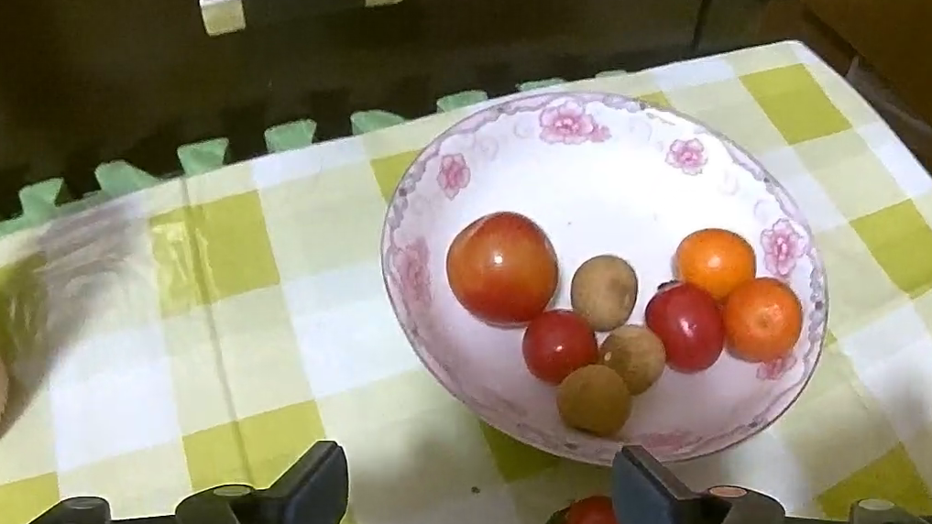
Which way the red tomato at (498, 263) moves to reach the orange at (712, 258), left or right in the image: right.
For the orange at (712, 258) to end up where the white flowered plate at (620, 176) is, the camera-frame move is 27 mm to the left, 42 mm up and 54 mm forward.
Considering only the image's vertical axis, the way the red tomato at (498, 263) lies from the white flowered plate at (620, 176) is down.
